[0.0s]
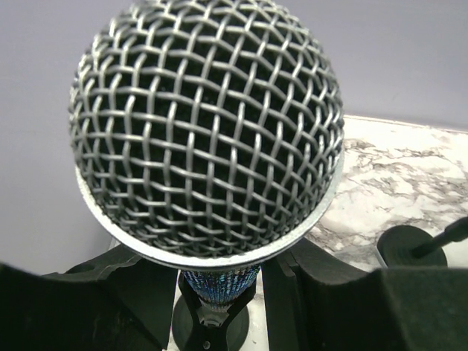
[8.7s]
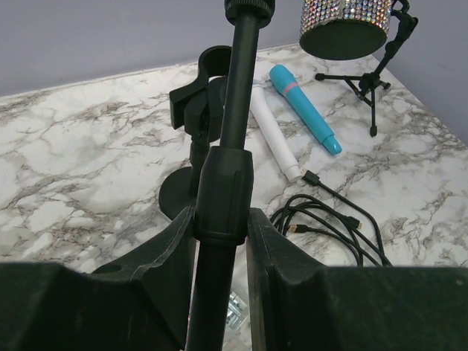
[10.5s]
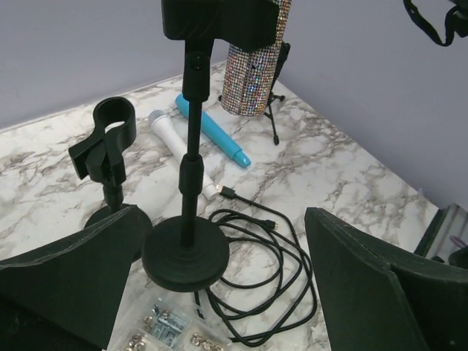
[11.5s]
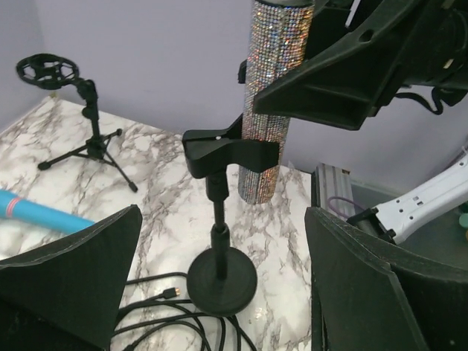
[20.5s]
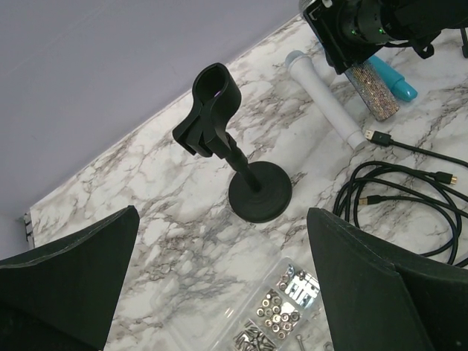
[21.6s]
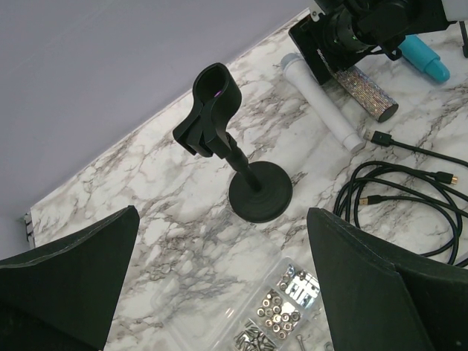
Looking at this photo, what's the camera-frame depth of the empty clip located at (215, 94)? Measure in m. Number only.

0.332

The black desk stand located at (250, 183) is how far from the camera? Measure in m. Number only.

0.459

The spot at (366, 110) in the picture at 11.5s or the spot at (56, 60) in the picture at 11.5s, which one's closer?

spot at (366, 110) in the picture at 11.5s

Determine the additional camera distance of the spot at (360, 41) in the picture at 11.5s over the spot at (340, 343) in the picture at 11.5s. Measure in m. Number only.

0.075

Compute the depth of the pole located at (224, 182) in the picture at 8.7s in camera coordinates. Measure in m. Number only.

0.123

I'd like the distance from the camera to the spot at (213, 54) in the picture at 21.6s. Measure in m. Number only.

0.644

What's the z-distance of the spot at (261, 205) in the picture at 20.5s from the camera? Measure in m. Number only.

0.477

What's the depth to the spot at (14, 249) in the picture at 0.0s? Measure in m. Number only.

0.297

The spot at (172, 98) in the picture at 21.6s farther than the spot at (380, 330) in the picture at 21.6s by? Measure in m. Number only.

0.598

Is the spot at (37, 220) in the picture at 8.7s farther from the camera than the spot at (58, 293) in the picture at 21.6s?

Yes

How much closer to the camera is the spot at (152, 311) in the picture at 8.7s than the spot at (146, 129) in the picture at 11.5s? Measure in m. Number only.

0.692

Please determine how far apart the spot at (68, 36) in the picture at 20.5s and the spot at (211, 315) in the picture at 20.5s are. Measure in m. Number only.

0.508

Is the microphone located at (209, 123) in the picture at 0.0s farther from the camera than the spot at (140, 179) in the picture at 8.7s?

No

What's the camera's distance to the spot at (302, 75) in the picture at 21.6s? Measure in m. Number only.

0.532

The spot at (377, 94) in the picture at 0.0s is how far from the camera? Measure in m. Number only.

0.607

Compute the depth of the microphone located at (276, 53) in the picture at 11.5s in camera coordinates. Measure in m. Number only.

0.188

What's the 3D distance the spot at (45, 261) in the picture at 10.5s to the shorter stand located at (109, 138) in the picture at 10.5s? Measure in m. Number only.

0.246

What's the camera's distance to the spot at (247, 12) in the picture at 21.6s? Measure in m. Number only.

0.607

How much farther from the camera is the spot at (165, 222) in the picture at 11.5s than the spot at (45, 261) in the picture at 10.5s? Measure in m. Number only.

0.492

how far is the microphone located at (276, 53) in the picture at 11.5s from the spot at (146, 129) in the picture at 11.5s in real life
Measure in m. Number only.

0.620

